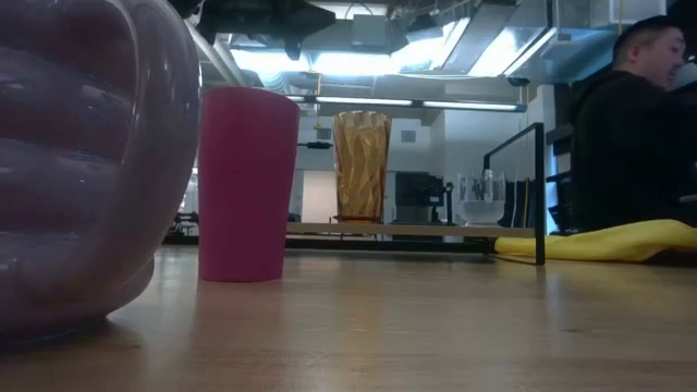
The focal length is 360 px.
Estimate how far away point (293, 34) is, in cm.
57.0
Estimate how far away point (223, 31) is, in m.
0.581
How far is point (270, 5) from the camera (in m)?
0.503
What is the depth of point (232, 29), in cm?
57.4
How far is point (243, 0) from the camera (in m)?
0.549
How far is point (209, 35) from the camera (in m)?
0.577
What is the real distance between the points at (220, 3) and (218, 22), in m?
0.027
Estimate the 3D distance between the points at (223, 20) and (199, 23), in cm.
4.0
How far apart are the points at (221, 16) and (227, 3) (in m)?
0.021
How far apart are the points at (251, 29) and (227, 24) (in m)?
0.038
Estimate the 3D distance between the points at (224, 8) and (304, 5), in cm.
12.4
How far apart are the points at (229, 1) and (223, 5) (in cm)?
1.1
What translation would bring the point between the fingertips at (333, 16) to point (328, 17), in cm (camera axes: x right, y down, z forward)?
-0.8, 0.6, -0.8
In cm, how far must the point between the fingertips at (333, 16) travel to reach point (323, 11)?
1.7
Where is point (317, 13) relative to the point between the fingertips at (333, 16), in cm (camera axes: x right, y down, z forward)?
-2.5, 0.0, -1.0
